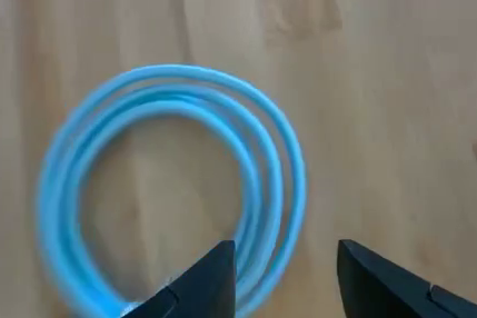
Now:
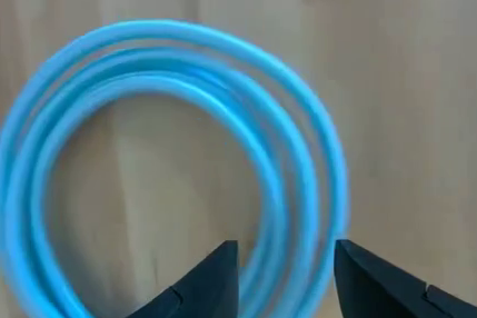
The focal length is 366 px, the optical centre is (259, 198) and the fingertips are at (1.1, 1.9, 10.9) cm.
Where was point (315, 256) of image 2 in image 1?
[281, 227]
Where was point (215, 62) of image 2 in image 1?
[209, 91]
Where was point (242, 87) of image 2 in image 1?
[230, 107]
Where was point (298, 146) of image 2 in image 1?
[270, 147]
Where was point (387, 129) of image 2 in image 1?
[331, 131]
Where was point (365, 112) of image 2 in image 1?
[314, 121]
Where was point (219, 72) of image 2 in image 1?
[213, 98]
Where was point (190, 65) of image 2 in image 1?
[189, 91]
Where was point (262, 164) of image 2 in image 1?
[242, 160]
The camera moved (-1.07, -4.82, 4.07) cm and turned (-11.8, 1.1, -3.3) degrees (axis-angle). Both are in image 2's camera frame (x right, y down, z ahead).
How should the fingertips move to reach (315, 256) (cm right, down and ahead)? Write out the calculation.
In image 1: (281, 227)
Lens distortion: small
Corrected for the turn = (281, 227) rotated by (11.8, -1.1, 3.3) degrees = (274, 152)
Parallax in y = 152 - 256 = -104 px
Pixels from centre = 152 - 198 = -46 px
Depth = (focal length * move down - pixels from centre * move ahead) / parallax = (366 * (-4.82) - (-46) * 4.07) / (-104) = (-1764.12 - (-187.22)) / (-104) = -1576.9 / (-104) = 15.2 cm
Right of the camera = (x - centre x) * depth / focal length = (315 - 259) * 15.2 / 366 = 2.3 cm
Down from the camera = (y - centre y) * depth / focal length = (256 - 198) * 15.2 / 366 = 2.4 cm
Offset = (right, down, depth) - fingertips = (2.3, 2.4, 15.2) - (1.1, 1.9, 10.9) = (1.2, 0.5, 4.3) cm
Between the fingers? no
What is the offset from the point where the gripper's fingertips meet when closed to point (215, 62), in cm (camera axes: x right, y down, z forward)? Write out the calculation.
In image 1: (209, 91)
Lens distortion: small
Corrected for the turn = (209, 91) rotated by (11.8, -1.1, 3.3) degrees = (206, -1)
Parallax in y = -1 - 62 = -63 px
Pixels from centre = -1 - 198 = -199 px
Depth = (focal length * move down - pixels from centre * move ahead) / parallax = (366 * (-4.82) - (-199) * 4.07) / (-63) = (-1764.12 - (-809.93)) / (-63) = -954.19 / (-63) = 15.1 cm
Right of the camera = (x - centre x) * depth / focal length = (215 - 259) * 15.1 / 366 = -1.8 cm
Down from the camera = (y - centre y) * depth / focal length = (62 - 198) * 15.1 / 366 = -5.6 cm
Offset = (right, down, depth) - fingertips = (-1.8, -5.6, 15.1) - (1.1, 1.9, 10.9) = (-2.9, -7.5, 4.2) cm
Between the fingers? no
